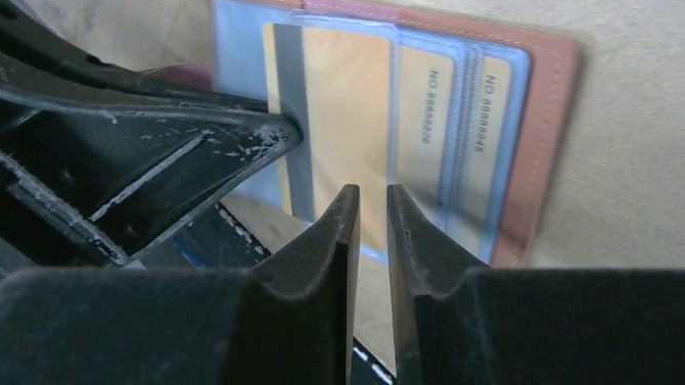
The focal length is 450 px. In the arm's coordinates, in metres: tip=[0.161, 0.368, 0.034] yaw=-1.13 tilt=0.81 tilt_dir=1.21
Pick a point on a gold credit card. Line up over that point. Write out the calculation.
Gold credit card: at (345, 121)
Where the gripper would land: (400, 175)
Gap right in the image ≈ -0.024 m
Gap up in the image ≈ 0.017 m
Image right, in the arm's axes = (cos(yaw), sin(yaw)) = (cos(-1.13), sin(-1.13)) = (0.427, -0.904)
Image up, in the arm's axes = (-sin(yaw), cos(yaw)) = (0.904, 0.427)
Move = gap right × image right + gap up × image up = -0.024 × (0.427, -0.904) + 0.017 × (0.904, 0.427) = (0.005, 0.029) m
New position = tip + move = (0.161, 0.368) + (0.005, 0.029) = (0.166, 0.397) m
Length of the move = √(0.005² + 0.029²) = 0.029 m
Lined up already (within 0.02 m)? 0.029 ≥ 0.02, so no
